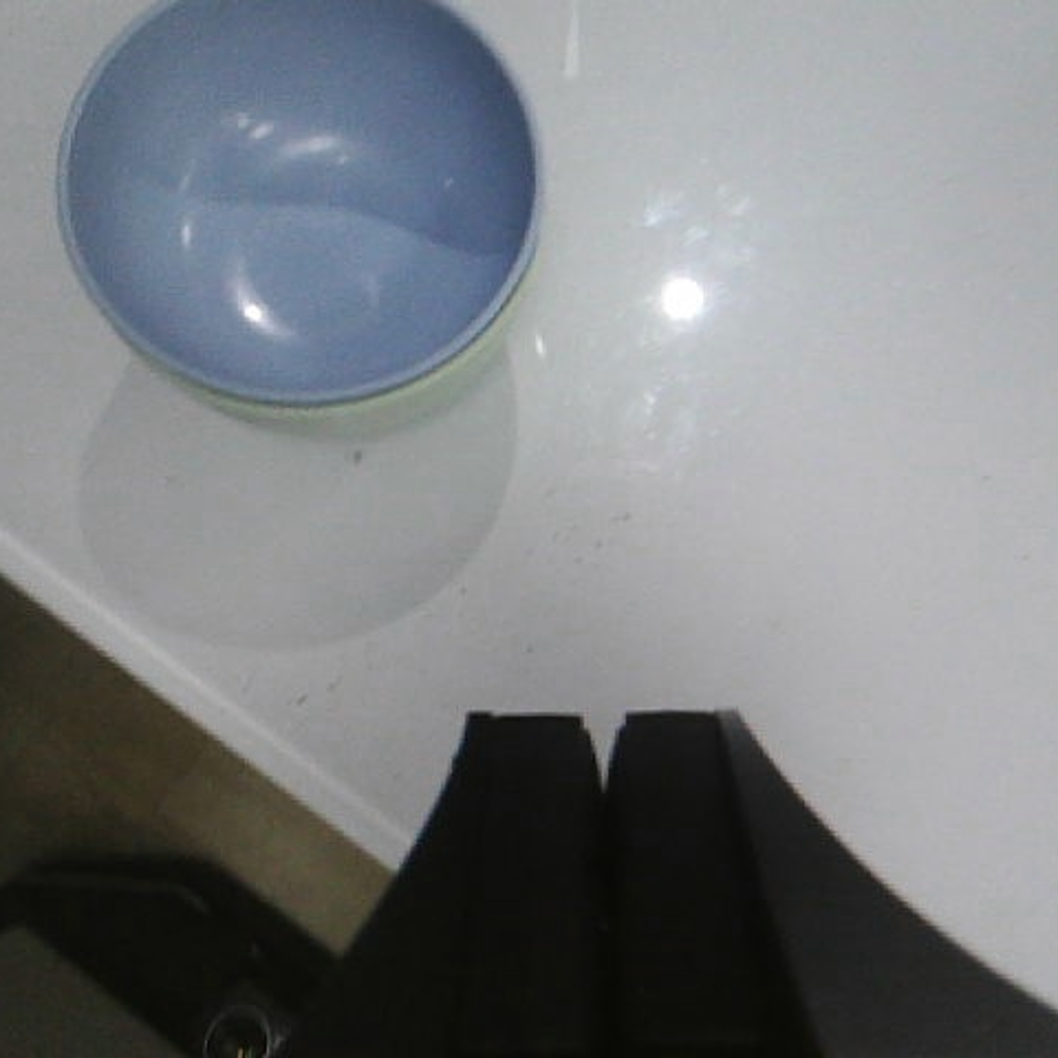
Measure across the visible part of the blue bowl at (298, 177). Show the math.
Real span: about 13.4 cm
Edge pixels: (60, 203), (536, 203)
Apparent span = 536 - 60 = 476 px
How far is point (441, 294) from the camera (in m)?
0.357
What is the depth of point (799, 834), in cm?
9.1
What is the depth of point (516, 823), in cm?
9.4
